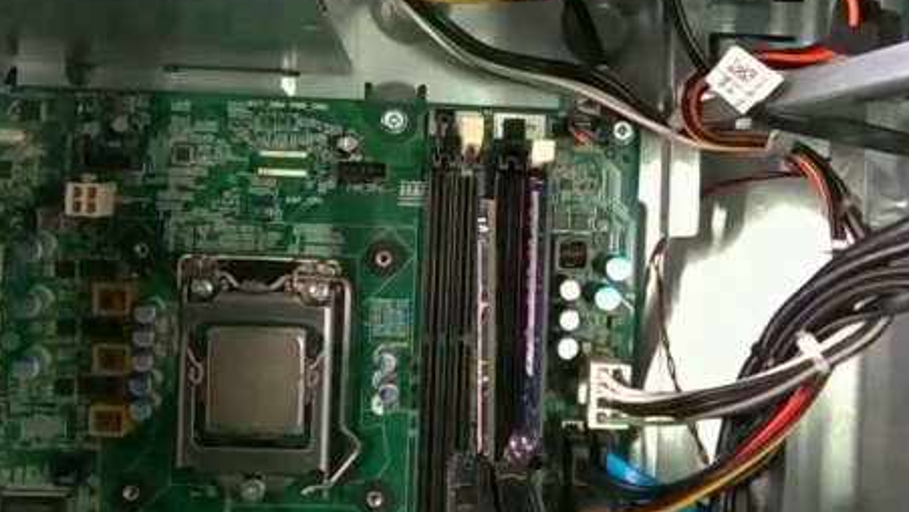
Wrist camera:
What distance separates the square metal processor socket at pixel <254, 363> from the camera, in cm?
24.2
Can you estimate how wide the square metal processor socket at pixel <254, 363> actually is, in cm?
2.9
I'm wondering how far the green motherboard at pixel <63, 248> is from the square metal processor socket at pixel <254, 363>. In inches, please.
2.7
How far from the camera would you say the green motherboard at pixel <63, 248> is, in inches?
9.7
